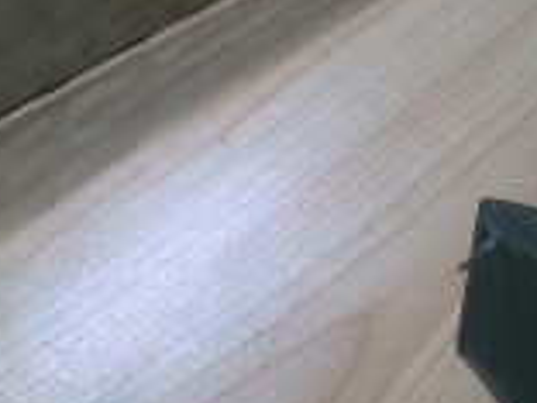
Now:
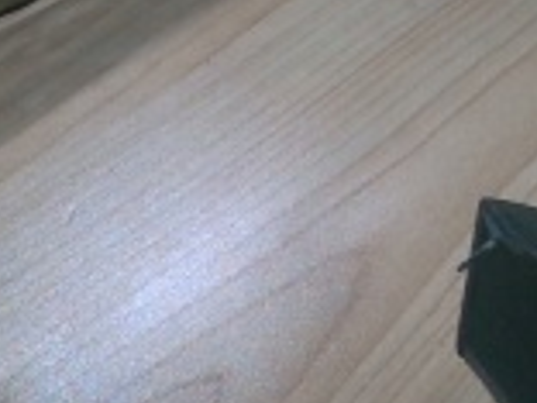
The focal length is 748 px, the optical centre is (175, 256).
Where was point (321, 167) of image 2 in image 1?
[326, 238]
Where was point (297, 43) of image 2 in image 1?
[302, 122]
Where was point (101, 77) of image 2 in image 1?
[125, 154]
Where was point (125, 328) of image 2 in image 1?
[152, 388]
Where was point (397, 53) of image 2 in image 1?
[392, 131]
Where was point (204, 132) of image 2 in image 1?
[220, 206]
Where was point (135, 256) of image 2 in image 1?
[160, 321]
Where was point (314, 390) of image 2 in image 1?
out of view
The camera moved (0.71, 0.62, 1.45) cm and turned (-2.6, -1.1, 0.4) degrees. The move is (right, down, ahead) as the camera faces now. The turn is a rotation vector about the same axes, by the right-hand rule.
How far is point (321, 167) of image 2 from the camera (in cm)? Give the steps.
Match in image 1: (326, 238)
Lens distortion: small
Corrected for the turn = (326, 238) rotated by (2.6, 1.1, -0.4) degrees = (341, 203)
Parallax in y = 203 - 167 = 36 px
Pixels from centre = 203 - 256 = -53 px
Depth = (focal length * move down - pixels from centre * move ahead) / parallax = (748 * 0.62 - (-53) * 1.45) / 36 = (463.76 - (-76.85)) / 36 = 540.61 / 36 = 15.0 cm
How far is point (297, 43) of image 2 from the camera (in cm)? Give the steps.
Match in image 1: (302, 122)
Lens distortion: small
Corrected for the turn = (302, 122) rotated by (2.6, 1.1, -0.4) degrees = (317, 85)
Parallax in y = 85 - 43 = 42 px
Pixels from centre = 85 - 256 = -171 px
Depth = (focal length * move down - pixels from centre * move ahead) / parallax = (748 * 0.62 - (-171) * 1.45) / 42 = (463.76 - (-247.95)) / 42 = 711.71 / 42 = 16.9 cm
